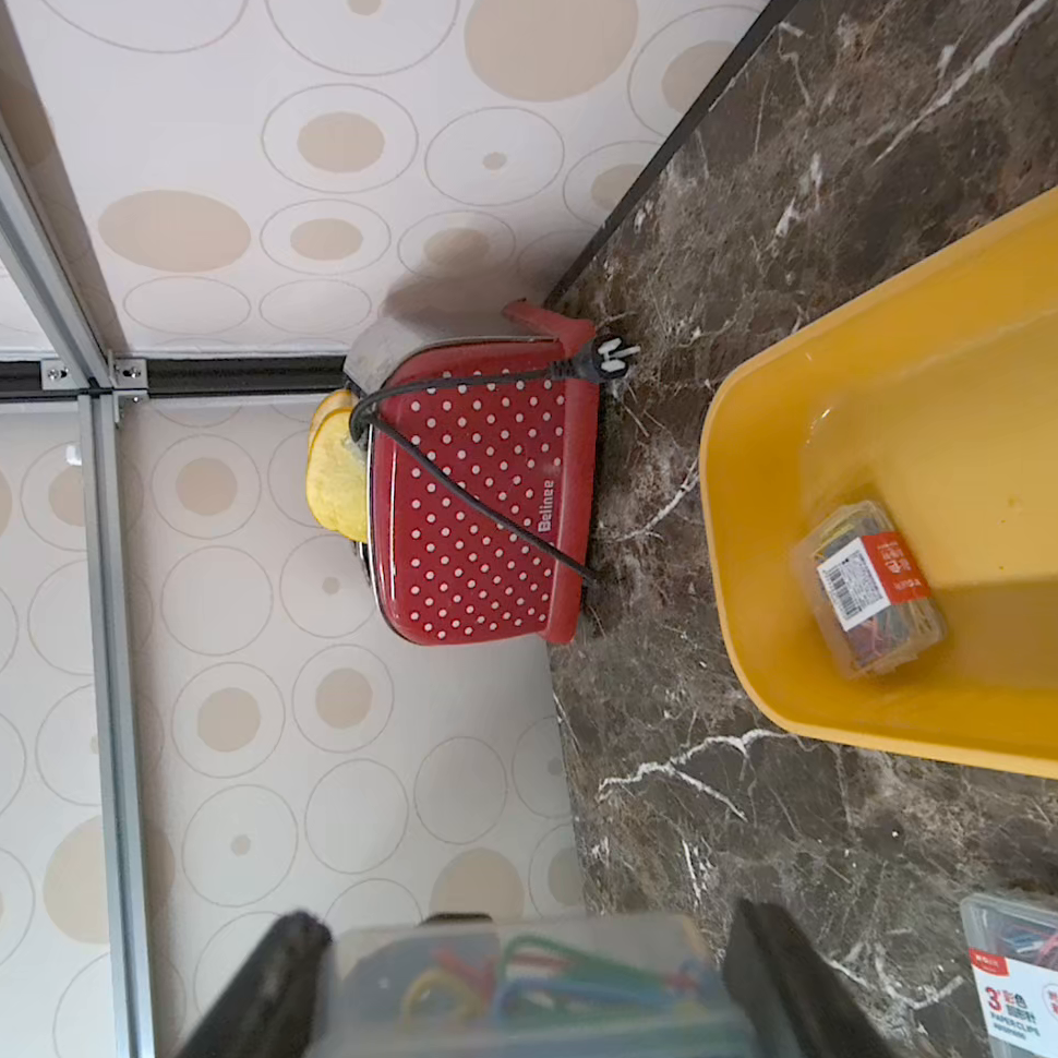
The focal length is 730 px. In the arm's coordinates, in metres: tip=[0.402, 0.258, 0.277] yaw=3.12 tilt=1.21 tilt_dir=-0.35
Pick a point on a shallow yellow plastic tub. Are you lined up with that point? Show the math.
Shallow yellow plastic tub: at (945, 401)
Spot straight below the gripper: (535, 949)
Offset right in the image ≈ -0.156 m (measured in the arm's xy plane; from this camera angle, the point appears right of the landing spot)
Offset up in the image ≈ 0.068 m
Image right, in the arm's axes = (cos(yaw), sin(yaw)) = (cos(3.12), sin(3.12)) = (-1.000, 0.022)
Image up, in the arm's axes = (-sin(yaw), cos(yaw)) = (-0.022, -1.000)
Move = offset right * image right + offset up * image up = -0.156 * (-1.000, 0.022) + 0.068 * (-0.022, -1.000) = (0.155, -0.071) m
New position = tip + move = (0.402, 0.258) + (0.155, -0.071) = (0.557, 0.187) m
Distance to move = sqrt(0.155^2 + (-0.071)^2) = 0.170 m
Lined up (within 0.02 m)? 0.170 >= 0.02, so no
